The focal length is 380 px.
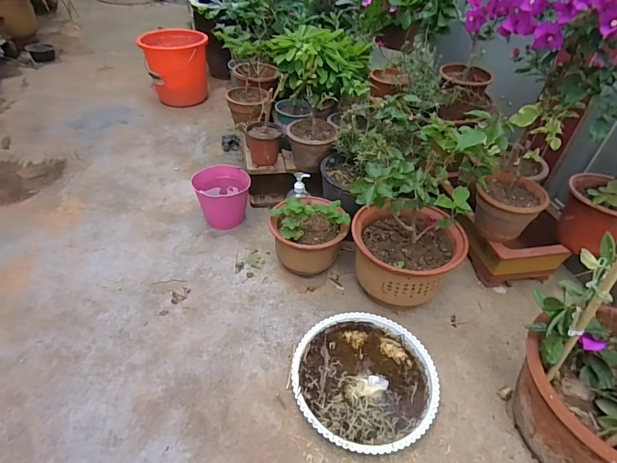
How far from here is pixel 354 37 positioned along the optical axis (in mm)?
1412

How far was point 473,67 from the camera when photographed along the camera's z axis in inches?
49.72

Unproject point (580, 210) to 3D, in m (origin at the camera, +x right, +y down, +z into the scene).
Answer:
(0.665, -0.051, 0.925)

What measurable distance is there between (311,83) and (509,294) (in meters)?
0.918

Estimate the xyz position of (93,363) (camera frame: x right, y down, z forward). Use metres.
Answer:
(-0.506, 0.311, 0.891)

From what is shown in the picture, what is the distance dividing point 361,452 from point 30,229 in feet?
3.958

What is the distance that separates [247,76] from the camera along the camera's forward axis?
1436 millimetres

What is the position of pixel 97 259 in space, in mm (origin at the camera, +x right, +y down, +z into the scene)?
(-635, 85, 1142)

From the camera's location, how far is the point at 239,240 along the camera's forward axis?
122.7 centimetres

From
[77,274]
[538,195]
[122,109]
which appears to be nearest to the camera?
[538,195]

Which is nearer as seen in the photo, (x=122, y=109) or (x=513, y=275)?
(x=513, y=275)

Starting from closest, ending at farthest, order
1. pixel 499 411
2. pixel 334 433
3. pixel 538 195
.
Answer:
pixel 334 433 < pixel 499 411 < pixel 538 195

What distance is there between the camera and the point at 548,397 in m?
0.632

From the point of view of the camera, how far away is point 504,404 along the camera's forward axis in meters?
0.854

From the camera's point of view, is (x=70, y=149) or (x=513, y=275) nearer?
(x=513, y=275)

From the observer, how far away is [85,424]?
79.4 cm

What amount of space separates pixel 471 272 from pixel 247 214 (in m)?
0.751

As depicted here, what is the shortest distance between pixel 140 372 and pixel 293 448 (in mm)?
393

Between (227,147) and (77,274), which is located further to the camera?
(227,147)

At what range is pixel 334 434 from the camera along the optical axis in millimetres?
756

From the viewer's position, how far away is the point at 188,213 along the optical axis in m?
1.318

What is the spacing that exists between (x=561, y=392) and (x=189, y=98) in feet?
6.536

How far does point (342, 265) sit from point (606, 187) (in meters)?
0.689
